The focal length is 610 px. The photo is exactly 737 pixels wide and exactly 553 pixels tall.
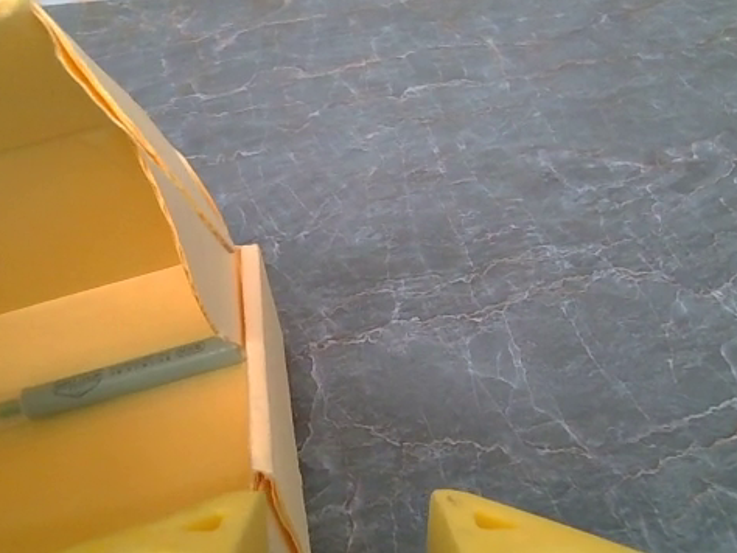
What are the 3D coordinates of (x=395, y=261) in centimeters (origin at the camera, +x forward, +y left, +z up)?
(24.6, -1.1, 0.6)

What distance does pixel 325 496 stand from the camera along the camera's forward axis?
7.25 inches

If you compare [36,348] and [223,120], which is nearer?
[36,348]

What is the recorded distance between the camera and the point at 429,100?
0.32m

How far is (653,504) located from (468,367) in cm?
6.8

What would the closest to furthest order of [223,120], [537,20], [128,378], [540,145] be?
[128,378]
[540,145]
[223,120]
[537,20]

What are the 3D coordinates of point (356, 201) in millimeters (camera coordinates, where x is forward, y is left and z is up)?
(273, 5, 34)

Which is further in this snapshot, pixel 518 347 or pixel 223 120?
pixel 223 120

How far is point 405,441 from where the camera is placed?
0.19 meters

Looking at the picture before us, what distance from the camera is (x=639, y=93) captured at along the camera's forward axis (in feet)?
1.00

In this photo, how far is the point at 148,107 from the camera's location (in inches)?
13.55

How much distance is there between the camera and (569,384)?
201 millimetres

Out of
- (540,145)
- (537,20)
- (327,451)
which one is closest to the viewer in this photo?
(327,451)

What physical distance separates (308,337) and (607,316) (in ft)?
0.35

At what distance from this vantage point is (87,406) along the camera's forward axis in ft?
0.58

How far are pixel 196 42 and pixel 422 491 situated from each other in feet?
1.08

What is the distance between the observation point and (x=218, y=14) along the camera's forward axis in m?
0.42

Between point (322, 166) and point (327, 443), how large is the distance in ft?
0.47

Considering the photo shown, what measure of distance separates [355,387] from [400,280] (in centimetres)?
5.1

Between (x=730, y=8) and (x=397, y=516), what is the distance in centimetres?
34.0

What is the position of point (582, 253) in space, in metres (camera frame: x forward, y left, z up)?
(0.238, -0.083, 0.009)

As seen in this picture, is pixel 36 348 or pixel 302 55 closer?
pixel 36 348

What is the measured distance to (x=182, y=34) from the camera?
403 millimetres
